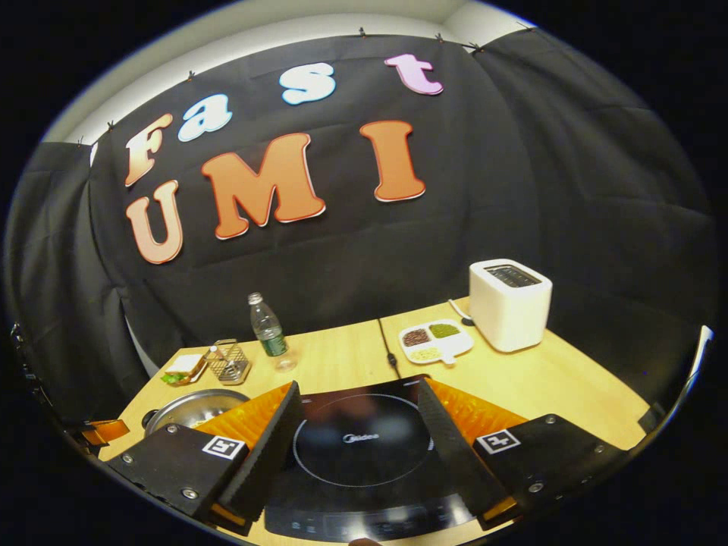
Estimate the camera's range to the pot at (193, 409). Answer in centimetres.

Approx. 34.8 centimetres

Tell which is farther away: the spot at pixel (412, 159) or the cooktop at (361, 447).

The spot at pixel (412, 159)

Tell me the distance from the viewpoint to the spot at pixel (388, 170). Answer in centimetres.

Approx. 73.0 centimetres

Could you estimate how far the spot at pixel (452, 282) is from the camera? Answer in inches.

Approx. 34.2 inches

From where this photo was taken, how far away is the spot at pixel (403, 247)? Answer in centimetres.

Approx. 81.6 centimetres

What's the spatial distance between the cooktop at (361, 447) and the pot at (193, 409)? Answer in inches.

Approx. 15.0 inches

